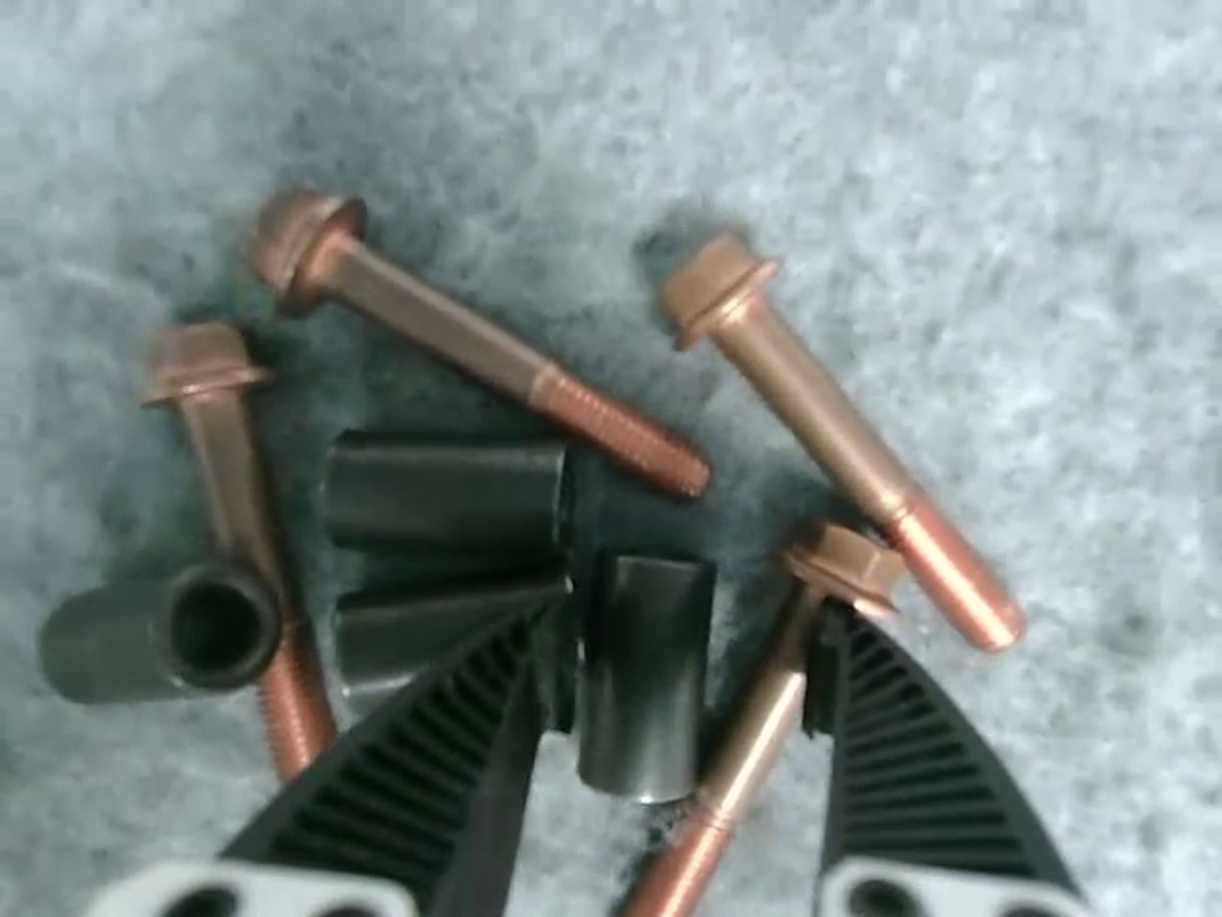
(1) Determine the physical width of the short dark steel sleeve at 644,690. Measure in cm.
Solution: Around 1.9 cm, I'd say.
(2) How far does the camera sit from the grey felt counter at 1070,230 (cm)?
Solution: 12.7 cm or so.
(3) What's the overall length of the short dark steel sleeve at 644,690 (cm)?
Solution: It's 3.4 cm long.
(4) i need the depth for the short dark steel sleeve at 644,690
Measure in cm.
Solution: The camera is 12.1 cm from the short dark steel sleeve at 644,690.
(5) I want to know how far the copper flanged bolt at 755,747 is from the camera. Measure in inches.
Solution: 5.0 in, roughly.
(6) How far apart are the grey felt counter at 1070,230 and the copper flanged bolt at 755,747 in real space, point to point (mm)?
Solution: approx 89 mm
